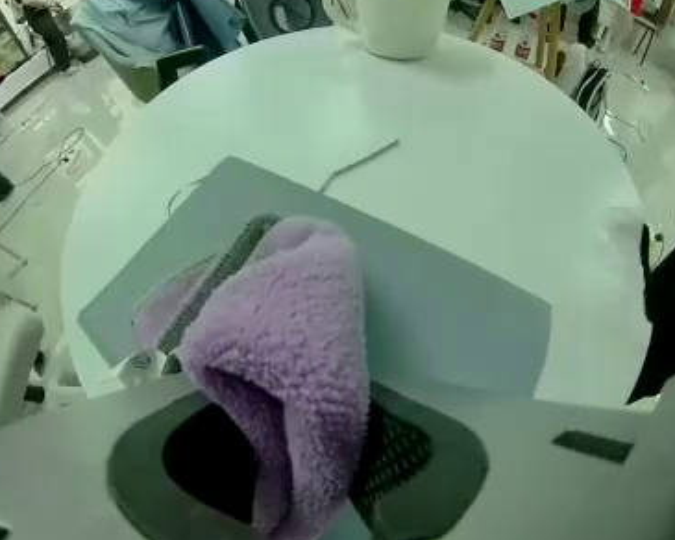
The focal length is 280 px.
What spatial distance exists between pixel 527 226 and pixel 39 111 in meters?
3.796

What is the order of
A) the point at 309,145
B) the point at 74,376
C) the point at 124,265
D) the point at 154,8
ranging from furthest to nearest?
the point at 74,376, the point at 154,8, the point at 309,145, the point at 124,265

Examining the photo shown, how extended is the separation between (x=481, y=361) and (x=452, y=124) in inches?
6.93

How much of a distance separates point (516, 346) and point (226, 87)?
326 mm

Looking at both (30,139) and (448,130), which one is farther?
(30,139)

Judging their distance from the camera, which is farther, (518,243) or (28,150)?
(28,150)

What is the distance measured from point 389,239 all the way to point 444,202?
0.052m

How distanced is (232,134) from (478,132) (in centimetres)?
20.2

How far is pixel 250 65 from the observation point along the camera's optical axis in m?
0.260

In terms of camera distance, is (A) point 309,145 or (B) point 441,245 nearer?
(B) point 441,245

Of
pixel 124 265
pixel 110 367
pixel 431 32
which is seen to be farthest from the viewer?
pixel 431 32

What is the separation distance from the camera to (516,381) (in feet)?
0.399

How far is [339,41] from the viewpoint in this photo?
275 millimetres

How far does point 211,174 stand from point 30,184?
2198 millimetres

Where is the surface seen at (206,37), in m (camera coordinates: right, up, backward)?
(-0.348, 0.648, -0.556)

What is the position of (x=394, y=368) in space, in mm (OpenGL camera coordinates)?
(26, -44, -124)

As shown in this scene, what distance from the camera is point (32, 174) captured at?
1157 mm

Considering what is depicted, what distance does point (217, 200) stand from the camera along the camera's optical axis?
16.1cm

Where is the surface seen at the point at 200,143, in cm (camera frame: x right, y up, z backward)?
(-11.5, 10.7, -20.1)

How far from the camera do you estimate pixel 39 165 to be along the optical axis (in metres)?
1.193

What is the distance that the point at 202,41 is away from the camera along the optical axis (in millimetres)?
562

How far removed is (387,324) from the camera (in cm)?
13.2

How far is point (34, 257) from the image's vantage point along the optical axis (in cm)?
89.5
